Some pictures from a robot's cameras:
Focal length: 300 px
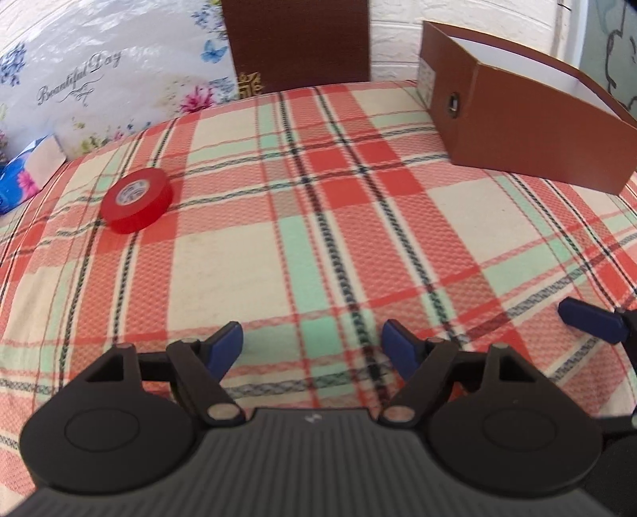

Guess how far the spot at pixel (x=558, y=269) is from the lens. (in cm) 16.8cm
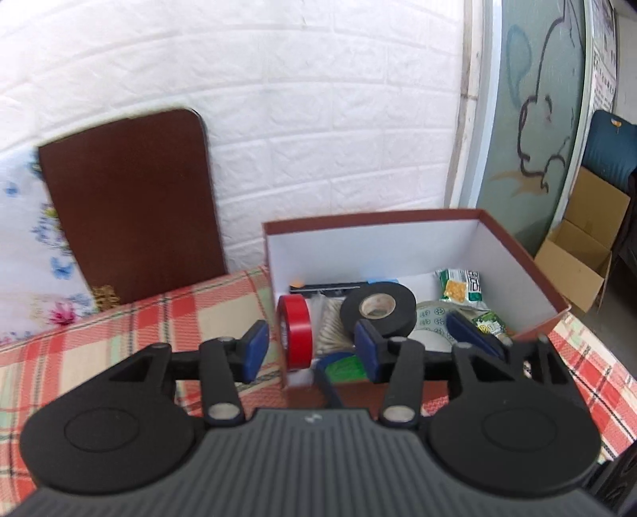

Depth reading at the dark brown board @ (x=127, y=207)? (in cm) 30.6cm
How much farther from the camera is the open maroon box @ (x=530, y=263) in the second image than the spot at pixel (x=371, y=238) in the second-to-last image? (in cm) 7.0cm
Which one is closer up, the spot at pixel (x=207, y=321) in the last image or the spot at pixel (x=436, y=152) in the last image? The spot at pixel (x=207, y=321) in the last image
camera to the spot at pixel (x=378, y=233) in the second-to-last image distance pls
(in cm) 20.4cm
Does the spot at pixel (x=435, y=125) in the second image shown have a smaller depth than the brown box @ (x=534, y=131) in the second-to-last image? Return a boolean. False
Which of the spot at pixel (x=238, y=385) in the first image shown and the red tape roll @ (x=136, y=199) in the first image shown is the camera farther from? The red tape roll @ (x=136, y=199) in the first image shown
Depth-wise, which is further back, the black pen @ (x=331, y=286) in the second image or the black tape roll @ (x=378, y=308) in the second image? The black pen
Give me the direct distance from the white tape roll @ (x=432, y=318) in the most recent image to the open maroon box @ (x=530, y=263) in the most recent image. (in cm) 13.5cm
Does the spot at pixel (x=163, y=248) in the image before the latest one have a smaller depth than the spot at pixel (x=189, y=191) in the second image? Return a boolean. True
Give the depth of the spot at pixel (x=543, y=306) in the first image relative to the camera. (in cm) 15.1cm
